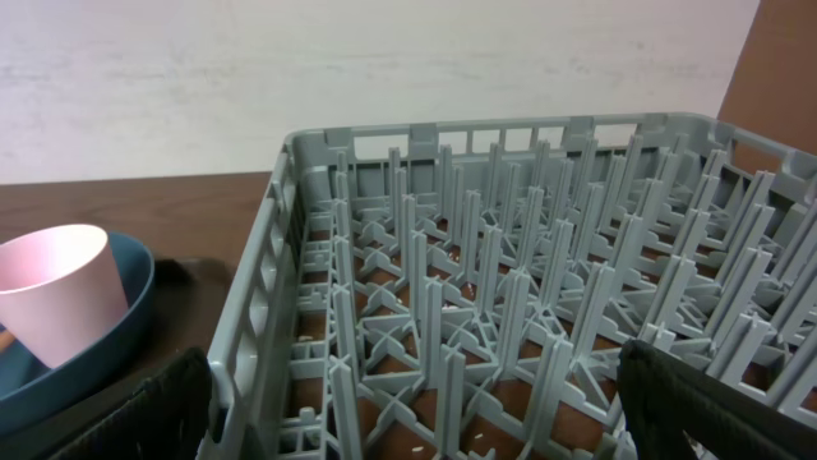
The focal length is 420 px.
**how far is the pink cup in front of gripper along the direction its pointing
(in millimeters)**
138 millimetres

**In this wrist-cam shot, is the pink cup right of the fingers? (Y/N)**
N

